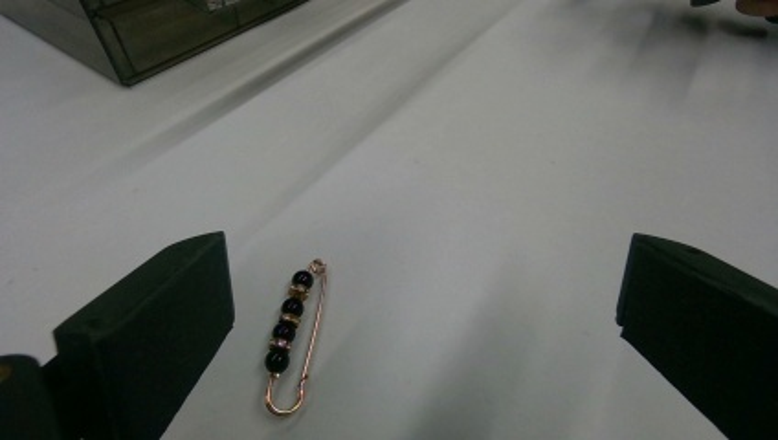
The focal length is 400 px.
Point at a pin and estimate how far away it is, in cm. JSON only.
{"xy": [276, 360], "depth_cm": 12.6}
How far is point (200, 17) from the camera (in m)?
0.225
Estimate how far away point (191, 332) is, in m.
0.074
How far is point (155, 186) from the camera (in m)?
0.173
